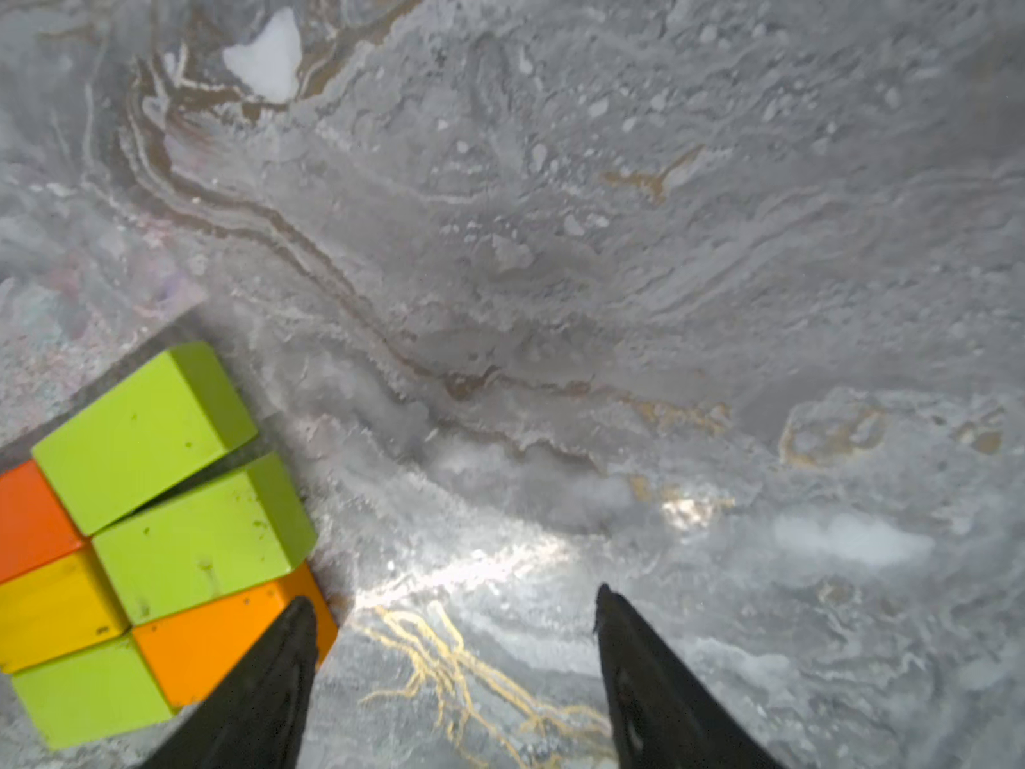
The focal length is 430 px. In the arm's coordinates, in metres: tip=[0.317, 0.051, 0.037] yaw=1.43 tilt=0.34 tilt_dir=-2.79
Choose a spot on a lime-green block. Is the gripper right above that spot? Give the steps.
Lime-green block: pixel (169, 420)
Where the gripper would land: (480, 548)
Gap right in the picture ~ -0.083 m
Gap up in the picture ~ 0.036 m
Picture right, in the arm's axes = (cos(yaw), sin(yaw)) = (cos(1.43), sin(1.43)) = (0.140, 0.990)
Picture up, in the arm's axes = (-sin(yaw), cos(yaw)) = (-0.990, 0.140)
Move = gap right * picture right + gap up * picture up = -0.083 * (0.140, 0.990) + 0.036 * (-0.990, 0.140) = (-0.047, -0.077) m
Target = tip + move = (0.317, 0.051) + (-0.047, -0.077) = (0.270, -0.026) m
Length of the move = sqrt((-0.047)**2 + (-0.077)**2) = 0.090 m
Lined up (within 0.02 m)? 0.090 >= 0.02, so no
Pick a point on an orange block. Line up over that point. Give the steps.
Orange block: pixel (2, 530)
Where the gripper would land: (480, 548)
Gap right in the picture ~ -0.148 m
Gap up in the picture ~ -0.002 m
Picture right, in the arm's axes = (cos(yaw), sin(yaw)) = (cos(1.43), sin(1.43)) = (0.140, 0.990)
Picture up, in the arm's axes = (-sin(yaw), cos(yaw)) = (-0.990, 0.140)
Move = gap right * picture right + gap up * picture up = -0.148 * (0.140, 0.990) + (-0.002) * (-0.990, 0.140) = (-0.019, -0.147) m
Target = tip + move = (0.317, 0.051) + (-0.019, -0.147) = (0.298, -0.096) m
Length of the move = sqrt((-0.019)**2 + (-0.147)**2) = 0.148 m
Lined up before moving (within 0.02 m)? 0.148 >= 0.02, so no
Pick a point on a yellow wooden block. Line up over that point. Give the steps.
Yellow wooden block: pixel (50, 612)
Where the gripper would land: (480, 548)
Gap right in the picture ~ -0.138 m
Gap up in the picture ~ -0.029 m
Picture right, in the arm's axes = (cos(yaw), sin(yaw)) = (cos(1.43), sin(1.43)) = (0.140, 0.990)
Picture up, in the arm's axes = (-sin(yaw), cos(yaw)) = (-0.990, 0.140)
Move = gap right * picture right + gap up * picture up = -0.138 * (0.140, 0.990) + (-0.029) * (-0.990, 0.140) = (0.009, -0.141) m
Target = tip + move = (0.317, 0.051) + (0.009, -0.141) = (0.326, -0.090) m
Length of the move = sqrt(0.009**2 + (-0.141)**2) = 0.141 m
Lined up before moving (within 0.02 m)? 0.141 >= 0.02, so no
